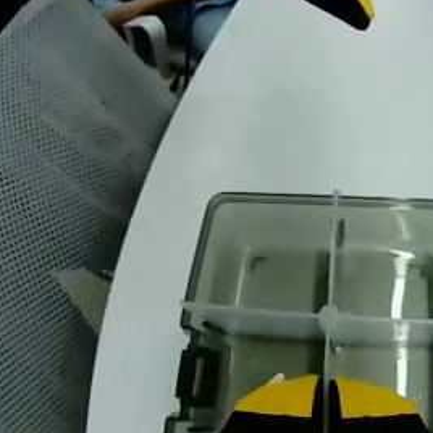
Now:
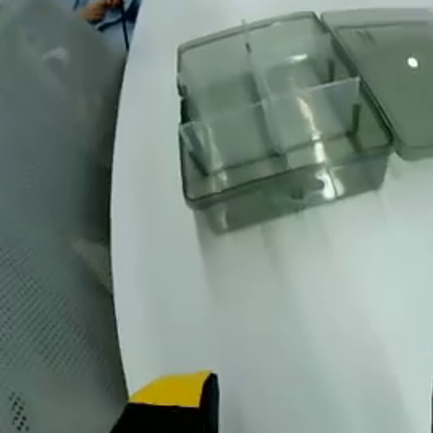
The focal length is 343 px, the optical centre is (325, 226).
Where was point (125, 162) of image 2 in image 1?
[121, 326]
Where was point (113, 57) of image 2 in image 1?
[158, 108]
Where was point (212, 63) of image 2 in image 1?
[271, 229]
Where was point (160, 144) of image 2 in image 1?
[170, 328]
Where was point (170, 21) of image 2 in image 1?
[251, 69]
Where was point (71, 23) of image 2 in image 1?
[104, 47]
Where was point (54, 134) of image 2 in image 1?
[42, 235]
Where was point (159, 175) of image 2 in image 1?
[158, 382]
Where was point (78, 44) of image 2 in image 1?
[106, 83]
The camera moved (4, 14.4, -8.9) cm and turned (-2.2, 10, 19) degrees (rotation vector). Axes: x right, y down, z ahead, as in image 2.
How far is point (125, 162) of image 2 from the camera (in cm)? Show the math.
Same point in image 1: (121, 326)
Lens distortion: too large to triangulate
Estimated depth ≈ 23.9 cm
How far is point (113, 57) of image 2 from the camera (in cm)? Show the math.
Same point in image 1: (158, 108)
Lens distortion: too large to triangulate
Estimated depth ≈ 30.5 cm
